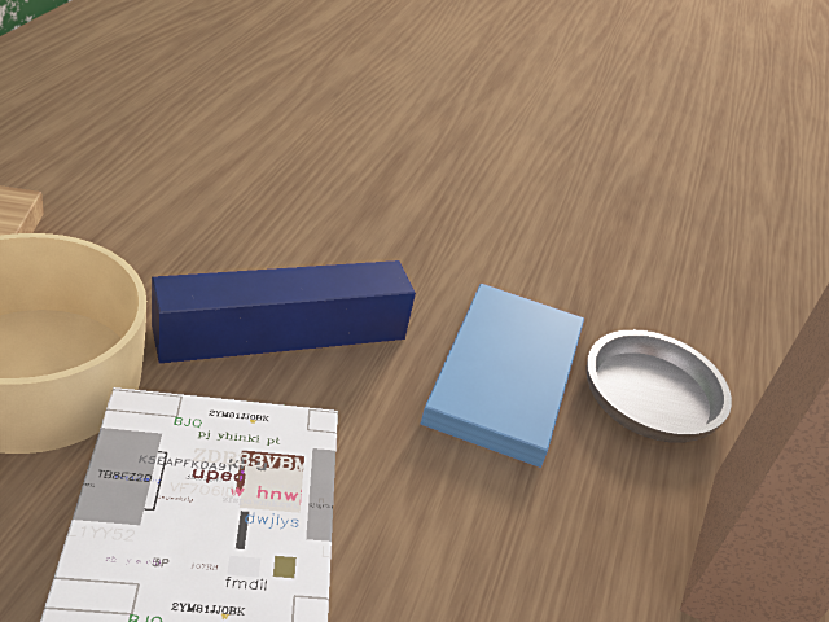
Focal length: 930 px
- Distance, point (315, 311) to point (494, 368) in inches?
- 4.4 inches
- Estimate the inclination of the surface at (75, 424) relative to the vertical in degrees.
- 5°
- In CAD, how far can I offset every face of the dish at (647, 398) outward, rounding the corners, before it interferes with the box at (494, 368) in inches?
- 0.3 inches
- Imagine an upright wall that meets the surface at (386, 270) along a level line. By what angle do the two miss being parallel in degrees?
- 90°
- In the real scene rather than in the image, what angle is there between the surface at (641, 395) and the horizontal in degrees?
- 0°
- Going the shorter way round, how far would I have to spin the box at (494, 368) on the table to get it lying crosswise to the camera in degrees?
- 72°
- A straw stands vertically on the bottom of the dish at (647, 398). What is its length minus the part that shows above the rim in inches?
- 0.5 inches
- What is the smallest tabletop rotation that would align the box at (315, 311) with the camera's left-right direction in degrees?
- 19°
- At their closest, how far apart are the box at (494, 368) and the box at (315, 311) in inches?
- 1.2 inches
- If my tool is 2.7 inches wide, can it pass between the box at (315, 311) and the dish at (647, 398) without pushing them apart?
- yes
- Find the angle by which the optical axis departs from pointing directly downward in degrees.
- 51°
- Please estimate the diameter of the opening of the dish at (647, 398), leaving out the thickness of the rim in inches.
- 3.2 inches
